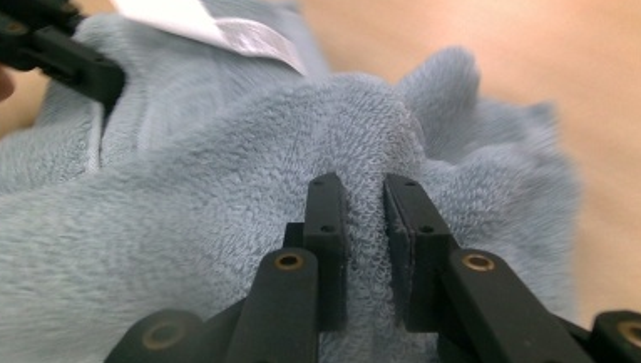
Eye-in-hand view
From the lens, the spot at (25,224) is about 118 mm away.
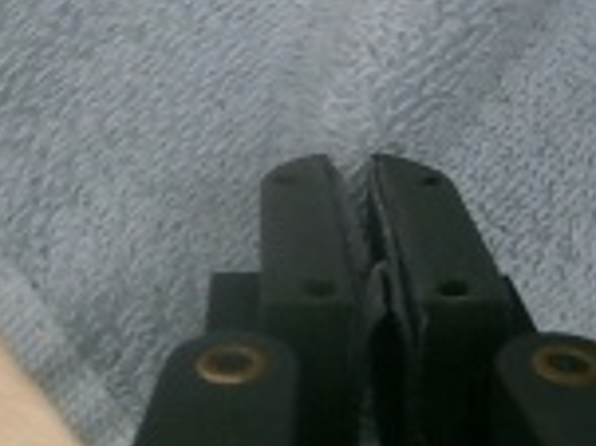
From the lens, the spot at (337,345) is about 79 mm away.
